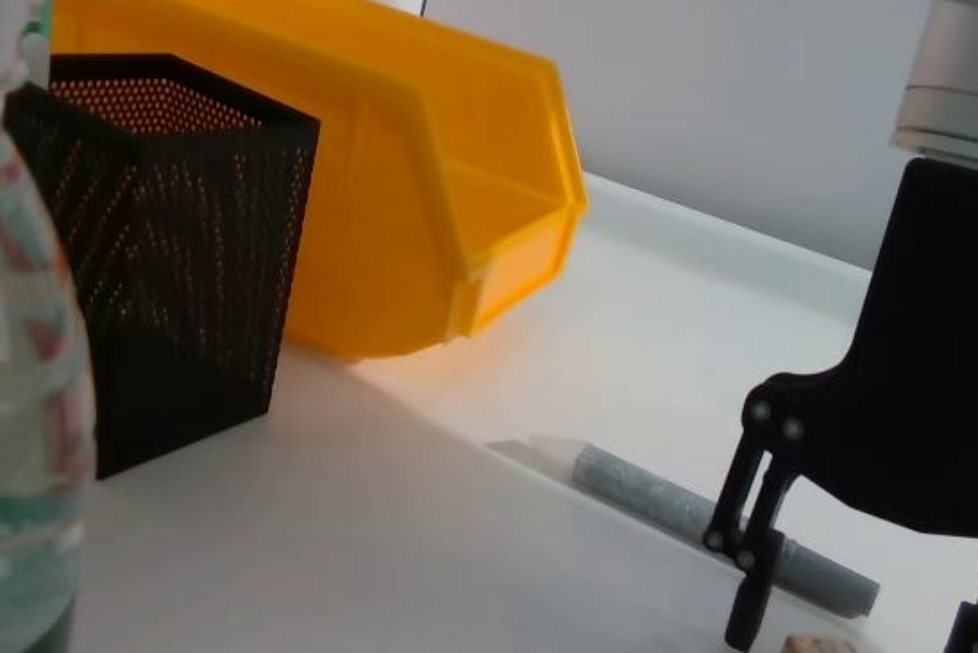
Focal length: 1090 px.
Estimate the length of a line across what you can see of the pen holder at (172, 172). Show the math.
Actual span ≈ 12.8 cm
Edge pixels: (143, 55), (239, 420)
Span in the image = √((239 - 143)² + (420 - 55)²) = 377 px
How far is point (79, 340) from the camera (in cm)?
15.7
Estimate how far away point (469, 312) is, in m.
0.413
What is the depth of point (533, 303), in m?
0.556
